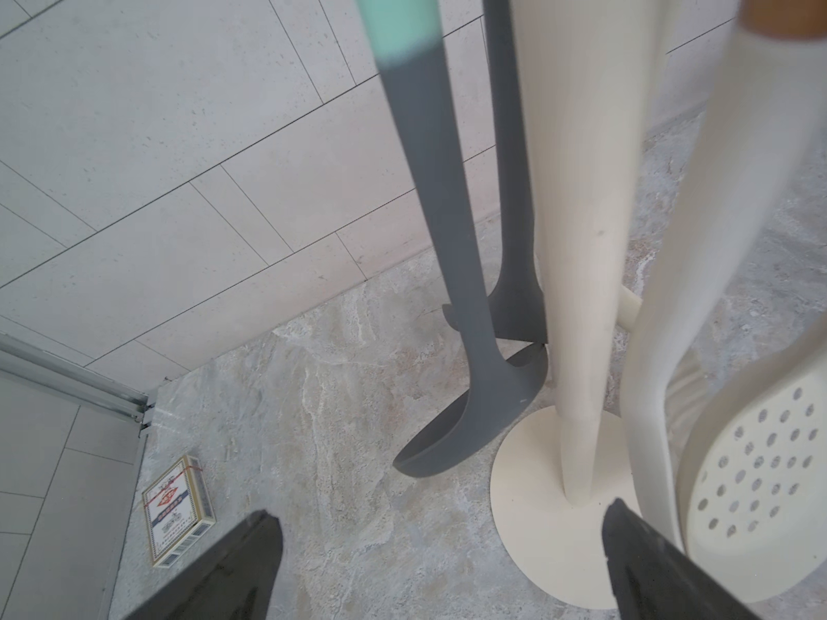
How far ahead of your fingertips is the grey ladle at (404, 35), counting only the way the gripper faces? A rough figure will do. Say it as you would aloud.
one centimetre

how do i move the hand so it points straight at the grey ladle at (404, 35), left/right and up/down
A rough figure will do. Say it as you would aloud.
left one centimetre, up ten centimetres

